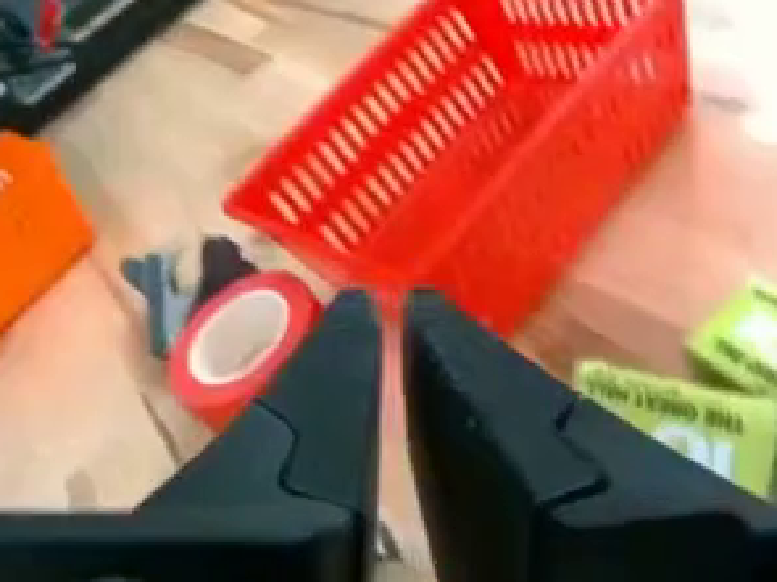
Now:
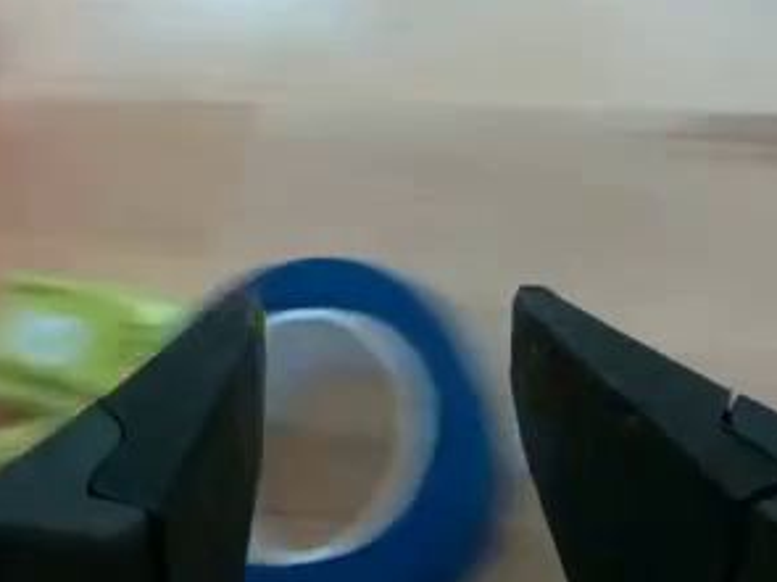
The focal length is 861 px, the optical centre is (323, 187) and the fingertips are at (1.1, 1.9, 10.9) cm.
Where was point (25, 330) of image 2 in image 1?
[750, 326]
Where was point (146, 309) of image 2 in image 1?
out of view
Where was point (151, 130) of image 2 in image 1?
out of view
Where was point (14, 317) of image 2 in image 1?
[744, 313]
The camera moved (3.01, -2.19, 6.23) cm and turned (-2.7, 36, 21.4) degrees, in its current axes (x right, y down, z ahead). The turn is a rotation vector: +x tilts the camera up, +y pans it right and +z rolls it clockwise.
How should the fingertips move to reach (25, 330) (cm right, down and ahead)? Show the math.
Match in image 1: (750, 326)
Lens distortion: small
Without the rotation = (750, 326) rotated by (2.7, -36, -21.4) degrees = (200, 221)
Parallax in x = 200 - 25 = 175 px
Pixels from centre = 200 - 323 = -123 px
Depth = (focal length × move right - pixels from centre × move ahead) / parallax = (861 × 3.01 - (-123) × 6.23) / 175 = (2591.61 - (-766.29)) / 175 = 3357.9 / 175 = 19.2 cm
Right of the camera = (x - centre x) × depth / focal length = (25 - 323) × 19.2 / 861 = -6.6 cm
Down from the camera = (y - centre y) × depth / focal length = (330 - 187) × 19.2 / 861 = 3.2 cm
From the fingertips = (right, down, depth) - fingertips = (-6.6, 3.2, 19.2) - (1.1, 1.9, 10.9) = (-7.7, 1.3, 8.3) cm
Would the fingertips close on that exact spot? no
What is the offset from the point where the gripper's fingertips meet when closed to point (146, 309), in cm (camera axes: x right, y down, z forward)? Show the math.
Match in image 1: out of view, so can't triangulate
Depth by eye ≈ 18.3 cm
Right of the camera = (x - centre x) × depth / focal length = (146 - 323) × 18.3 / 861 = -3.8 cm
Down from the camera = (y - centre y) × depth / focal length = (309 - 187) × 18.3 / 861 = 2.6 cm
From the fingertips = (right, down, depth) - fingertips = (-3.8, 2.6, 18.3) - (1.1, 1.9, 10.9) = (-4.9, 0.7, 7.4) cm
Would the fingertips close on that exact spot? no
